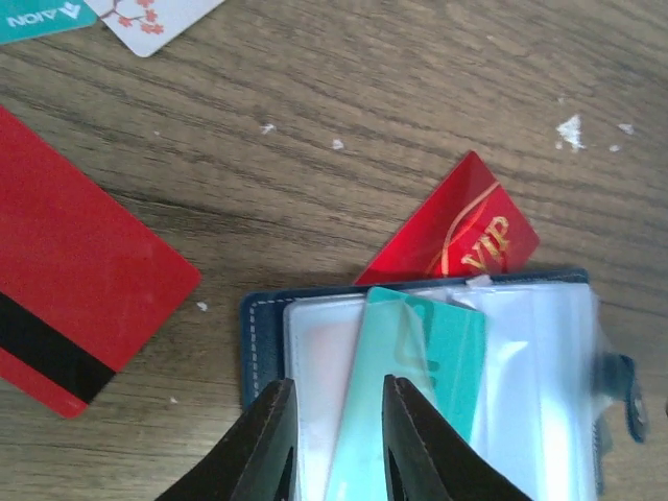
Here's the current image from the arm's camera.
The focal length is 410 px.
<question>Depth estimate for the teal plastic credit card at [438, 344], please. A rough figure will do.</question>
<answer>Around 145 millimeters.</answer>
<question>From the camera's point of view, is the red VIP card at [459, 235] more than 300 millimeters away?</question>
<answer>Nope.</answer>
<question>Has point [111, 467] got more than 200 millimeters of space between it and the camera?</question>
<answer>Nope.</answer>
<question>Which is the more faraway one, point [569, 372] or the red black-striped card at [73, 261]?</question>
<answer>Point [569, 372].</answer>
<question>Does point [25, 284] fall at a range of less than 200 millimeters from the camera?</question>
<answer>Yep.</answer>
<question>what is distance of point [359, 45] to the camera
A rough figure will do.</question>
<answer>Around 153 millimeters.</answer>
<question>Guess how far point [340, 145] is from the lens. A rough figure will do.</question>
<answer>Around 149 millimeters.</answer>
<question>Check which of point [647, 138] and point [136, 357] is farther from the camera.</question>
<answer>Point [647, 138].</answer>
